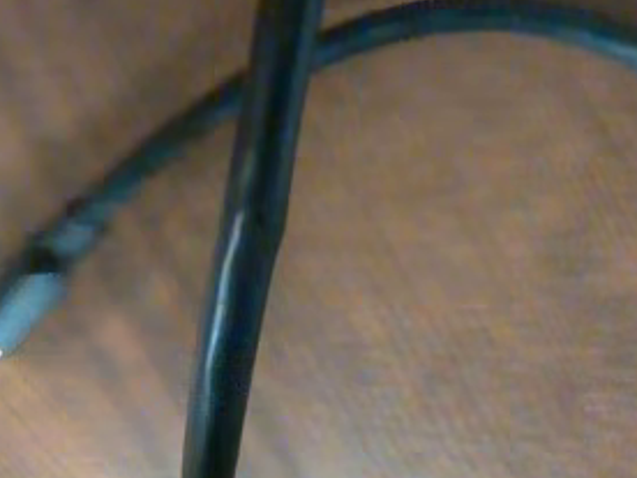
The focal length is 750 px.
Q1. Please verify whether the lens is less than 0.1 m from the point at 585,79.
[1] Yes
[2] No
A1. 2

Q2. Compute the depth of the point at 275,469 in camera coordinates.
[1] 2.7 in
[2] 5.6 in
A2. 2

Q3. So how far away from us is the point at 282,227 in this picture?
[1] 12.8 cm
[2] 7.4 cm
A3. 1

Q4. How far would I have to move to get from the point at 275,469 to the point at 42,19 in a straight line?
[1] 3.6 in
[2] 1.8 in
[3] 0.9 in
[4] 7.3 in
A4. 1

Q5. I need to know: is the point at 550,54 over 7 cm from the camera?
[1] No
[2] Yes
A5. 2

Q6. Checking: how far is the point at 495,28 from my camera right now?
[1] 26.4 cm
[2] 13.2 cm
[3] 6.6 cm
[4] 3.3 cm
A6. 2

